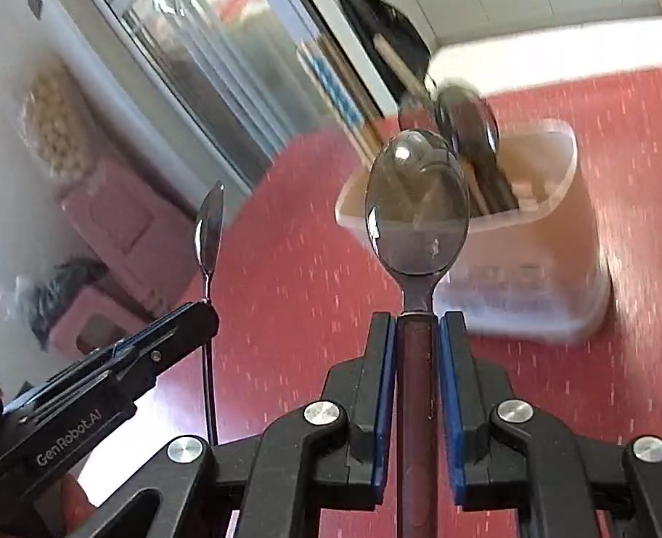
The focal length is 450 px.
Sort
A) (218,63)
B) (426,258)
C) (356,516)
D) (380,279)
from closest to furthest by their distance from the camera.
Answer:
(426,258) < (356,516) < (380,279) < (218,63)

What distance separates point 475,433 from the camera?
0.236 feet

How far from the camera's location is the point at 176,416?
48.7cm

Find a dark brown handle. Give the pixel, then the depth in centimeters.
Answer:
(417, 481), 9.1 centimeters

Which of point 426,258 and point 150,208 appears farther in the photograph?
point 150,208

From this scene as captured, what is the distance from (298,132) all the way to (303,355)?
0.677 m

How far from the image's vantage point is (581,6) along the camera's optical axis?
57.09 inches

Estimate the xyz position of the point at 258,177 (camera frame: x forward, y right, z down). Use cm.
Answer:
(131.7, -22.4, -26.8)

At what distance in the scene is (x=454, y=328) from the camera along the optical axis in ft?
0.355

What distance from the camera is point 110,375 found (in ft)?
0.502

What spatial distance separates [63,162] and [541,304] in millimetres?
1584

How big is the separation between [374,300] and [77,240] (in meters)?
1.459

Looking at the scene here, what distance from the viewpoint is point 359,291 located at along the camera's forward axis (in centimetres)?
44.1

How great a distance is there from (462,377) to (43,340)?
1729mm

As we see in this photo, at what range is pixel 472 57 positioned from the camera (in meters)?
1.878

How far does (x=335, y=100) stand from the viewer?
310 mm

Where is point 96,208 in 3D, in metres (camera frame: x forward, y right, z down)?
(1.432, -0.845, -0.187)

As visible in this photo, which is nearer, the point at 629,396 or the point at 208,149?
the point at 629,396
